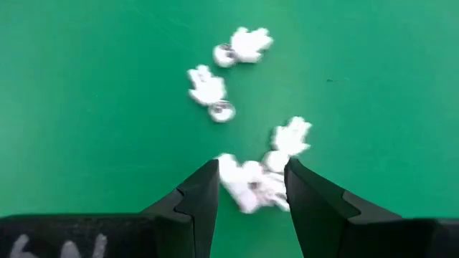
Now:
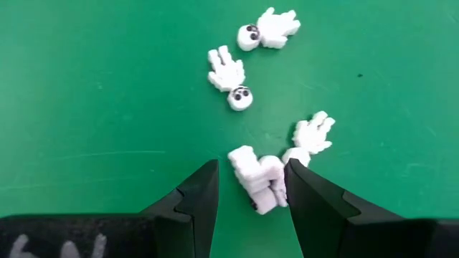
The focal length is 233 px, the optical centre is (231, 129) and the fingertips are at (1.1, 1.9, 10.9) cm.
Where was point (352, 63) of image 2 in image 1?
[323, 70]
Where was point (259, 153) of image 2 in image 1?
[242, 159]
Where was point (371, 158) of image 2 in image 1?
[348, 156]
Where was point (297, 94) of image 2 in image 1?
[274, 103]
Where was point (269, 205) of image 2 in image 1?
[252, 205]
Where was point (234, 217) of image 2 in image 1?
[221, 218]
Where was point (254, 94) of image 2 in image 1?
[235, 106]
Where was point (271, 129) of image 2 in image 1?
[251, 136]
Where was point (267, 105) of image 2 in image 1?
[247, 115]
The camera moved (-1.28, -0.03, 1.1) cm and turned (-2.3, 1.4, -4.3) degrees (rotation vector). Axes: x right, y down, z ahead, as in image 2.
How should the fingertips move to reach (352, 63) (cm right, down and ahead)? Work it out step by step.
Match in image 1: (323, 70)
Lens distortion: small
Corrected for the turn = (323, 70) rotated by (2.3, -1.4, 4.3) degrees = (322, 67)
Parallax in x = 322 - 352 = -30 px
Pixels from centre = 322 - 231 = 91 px
Depth = (focal length × move right - pixels from centre × move ahead) / parallax = (233 × (-1.28) - 91 × 1.1) / (-30) = (-298.24 - 100.1) / (-30) = -398.34 / (-30) = 13.3 cm
Right of the camera = (x - centre x) × depth / focal length = (352 - 231) × 13.3 / 233 = 6.9 cm
Down from the camera = (y - centre y) × depth / focal length = (63 - 129) × 13.3 / 233 = -3.8 cm
Offset = (right, down, depth) - fingertips = (6.9, -3.8, 13.3) - (1.1, 1.9, 10.9) = (5.8, -5.7, 2.4) cm
If I closed now, would that point be between the fingertips? no
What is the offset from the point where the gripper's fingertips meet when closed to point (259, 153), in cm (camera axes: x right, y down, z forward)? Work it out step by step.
Match in image 1: (242, 159)
Lens distortion: small
Corrected for the turn = (242, 159) rotated by (2.3, -1.4, 4.3) degrees = (234, 150)
Parallax in x = 234 - 259 = -25 px
Pixels from centre = 234 - 231 = 3 px
Depth = (focal length × move right - pixels from centre × move ahead) / parallax = (233 × (-1.28) - 3 × 1.1) / (-25) = (-298.24 - 3.3) / (-25) = -301.54 / (-25) = 12.1 cm
Right of the camera = (x - centre x) × depth / focal length = (259 - 231) × 12.1 / 233 = 1.5 cm
Down from the camera = (y - centre y) × depth / focal length = (153 - 129) × 12.1 / 233 = 1.2 cm
Offset = (right, down, depth) - fingertips = (1.5, 1.2, 12.1) - (1.1, 1.9, 10.9) = (0.4, -0.7, 1.2) cm
If I closed now, would that point be between the fingertips? maybe
